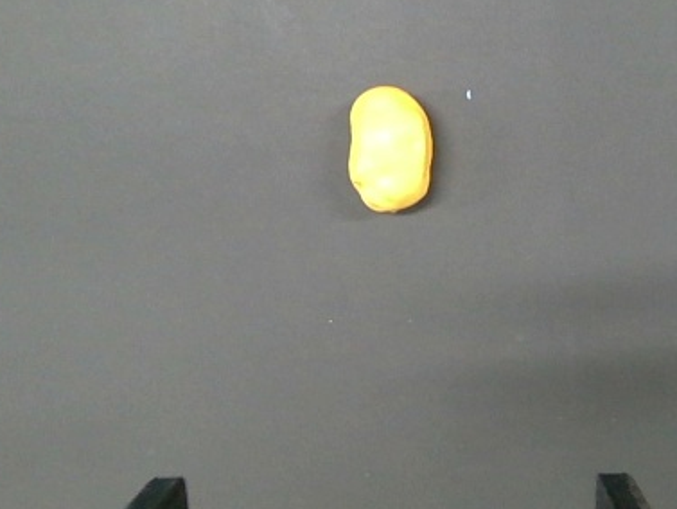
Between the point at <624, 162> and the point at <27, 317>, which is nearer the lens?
the point at <624, 162>
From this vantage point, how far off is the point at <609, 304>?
0.551 m
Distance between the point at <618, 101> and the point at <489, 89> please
0.102 m
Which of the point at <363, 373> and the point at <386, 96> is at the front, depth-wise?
the point at <386, 96>
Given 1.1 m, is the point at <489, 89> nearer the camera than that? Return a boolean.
true
